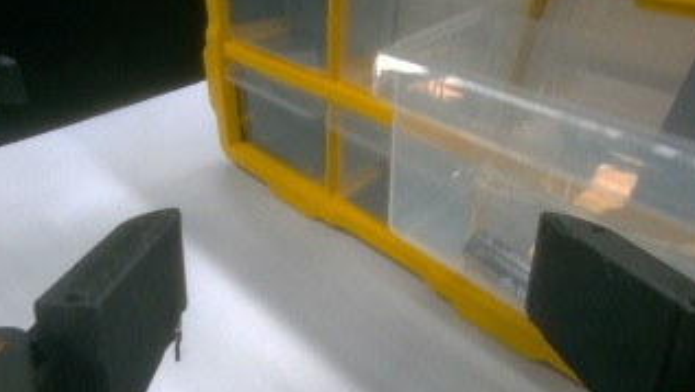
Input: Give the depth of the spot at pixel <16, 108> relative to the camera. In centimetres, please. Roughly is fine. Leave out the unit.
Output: 48
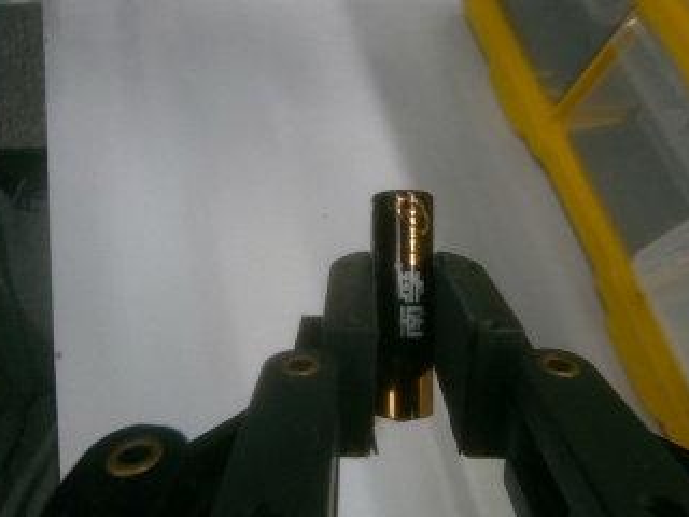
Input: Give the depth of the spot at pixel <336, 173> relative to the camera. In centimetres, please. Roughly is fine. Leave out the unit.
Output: 28
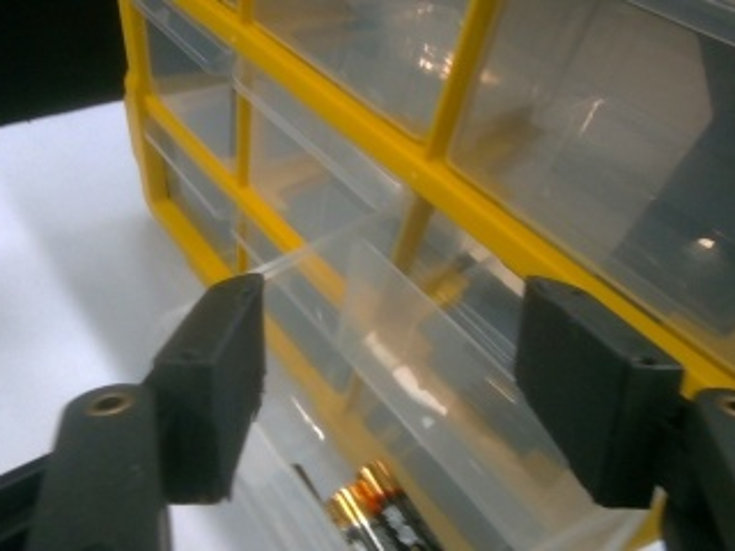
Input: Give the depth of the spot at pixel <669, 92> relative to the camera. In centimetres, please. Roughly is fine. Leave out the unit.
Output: 12
